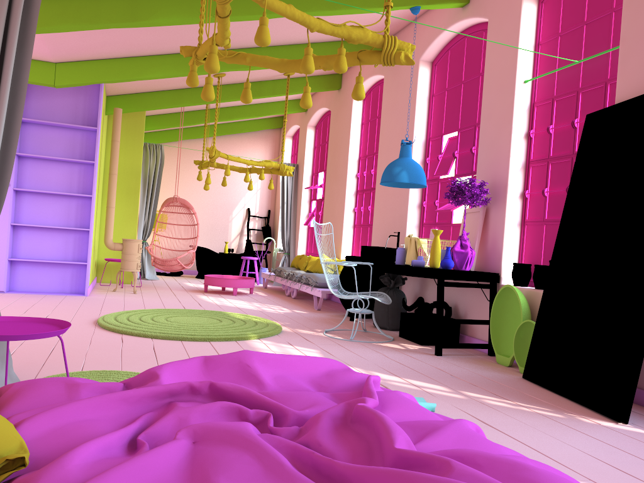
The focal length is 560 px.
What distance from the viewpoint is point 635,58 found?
4.19m

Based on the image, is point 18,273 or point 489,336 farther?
point 18,273

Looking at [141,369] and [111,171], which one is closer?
[141,369]

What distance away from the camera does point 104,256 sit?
32.3 ft

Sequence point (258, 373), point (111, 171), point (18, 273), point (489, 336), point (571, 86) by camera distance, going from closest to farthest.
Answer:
point (258, 373), point (571, 86), point (489, 336), point (18, 273), point (111, 171)

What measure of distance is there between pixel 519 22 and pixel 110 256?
24.9 feet

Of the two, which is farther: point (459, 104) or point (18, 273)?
point (18, 273)

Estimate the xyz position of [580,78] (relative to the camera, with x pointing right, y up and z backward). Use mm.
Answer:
(2311, 1509, -4981)

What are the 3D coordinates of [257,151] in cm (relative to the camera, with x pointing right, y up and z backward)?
(-162, 241, -1401)

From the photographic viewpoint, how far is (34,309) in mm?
6240

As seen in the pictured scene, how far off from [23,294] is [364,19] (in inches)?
228

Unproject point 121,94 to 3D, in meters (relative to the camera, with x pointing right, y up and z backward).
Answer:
(-3.21, 2.46, -8.93)

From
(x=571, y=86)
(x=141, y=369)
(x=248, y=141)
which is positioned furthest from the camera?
(x=248, y=141)

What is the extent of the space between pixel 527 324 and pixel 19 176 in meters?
6.77

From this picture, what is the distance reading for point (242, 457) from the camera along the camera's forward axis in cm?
141

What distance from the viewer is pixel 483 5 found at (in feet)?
20.1

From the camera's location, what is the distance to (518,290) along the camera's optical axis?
496 centimetres

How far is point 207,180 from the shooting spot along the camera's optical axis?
29.4 ft

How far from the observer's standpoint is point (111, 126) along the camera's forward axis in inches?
387

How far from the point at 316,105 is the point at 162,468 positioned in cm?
1075

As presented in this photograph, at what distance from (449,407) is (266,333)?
8.14ft

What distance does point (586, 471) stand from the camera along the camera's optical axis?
2.59 m

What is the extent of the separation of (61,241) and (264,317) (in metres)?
3.20
